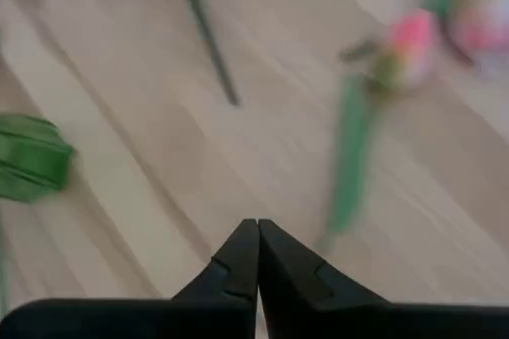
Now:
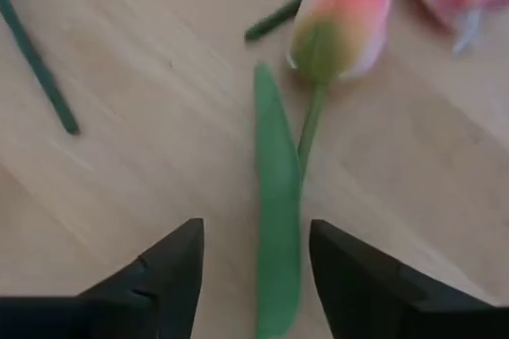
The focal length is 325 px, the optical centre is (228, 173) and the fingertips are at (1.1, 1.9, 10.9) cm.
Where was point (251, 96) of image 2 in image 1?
[341, 94]
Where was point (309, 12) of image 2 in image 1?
[386, 50]
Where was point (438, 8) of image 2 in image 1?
[467, 48]
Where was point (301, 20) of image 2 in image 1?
[381, 55]
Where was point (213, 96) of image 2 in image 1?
[318, 90]
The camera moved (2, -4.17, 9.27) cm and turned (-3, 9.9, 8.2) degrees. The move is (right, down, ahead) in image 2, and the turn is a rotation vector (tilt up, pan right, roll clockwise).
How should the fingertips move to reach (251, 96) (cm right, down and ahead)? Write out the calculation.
Same point in image 1: (341, 94)
Lens distortion: small
With the camera's turn undone = (341, 94) rotated by (3, -9.9, -8.2) degrees = (269, 68)
Disparity in y = 68 - 96 = -28 px
Pixels from centre = 68 - 173 = -105 px
Depth = (focal length * move down - pixels from centre * move ahead) / disparity = (325 * (-4.17) - (-105) * 9.27) / (-28) = (-1355.25 - (-973.35)) / (-28) = -381.9 / (-28) = 13.6 cm
Right of the camera = (x - centre x) * depth / focal length = (251 - 228) * 13.6 / 325 = 1.0 cm
Down from the camera = (y - centre y) * depth / focal length = (96 - 173) * 13.6 / 325 = -3.2 cm
Offset = (right, down, depth) - fingertips = (1.0, -3.2, 13.6) - (1.1, 1.9, 10.9) = (-0.1, -5.1, 2.7) cm
Between the fingers? no
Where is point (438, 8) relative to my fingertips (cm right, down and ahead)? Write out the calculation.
Same point in image 1: (467, 48)
Lens distortion: small
With the camera's turn undone = (467, 48) rotated by (3, -9.9, -8.2) degrees = (375, 15)
Disparity in x = 375 - 438 = -63 px
Pixels from centre = 375 - 228 = 147 px
Depth = (focal length * move right - pixels from centre * move ahead) / disparity = (325 * 2 - 147 * 9.27) / (-63) = (650 - 1362.69) / (-63) = -712.69 / (-63) = 11.3 cm
Right of the camera = (x - centre x) * depth / focal length = (438 - 228) * 11.3 / 325 = 7.3 cm
Down from the camera = (y - centre y) * depth / focal length = (8 - 173) * 11.3 / 325 = -5.7 cm
Offset = (right, down, depth) - fingertips = (7.3, -5.7, 11.3) - (1.1, 1.9, 10.9) = (6.2, -7.6, 0.4) cm
Between the fingers? no
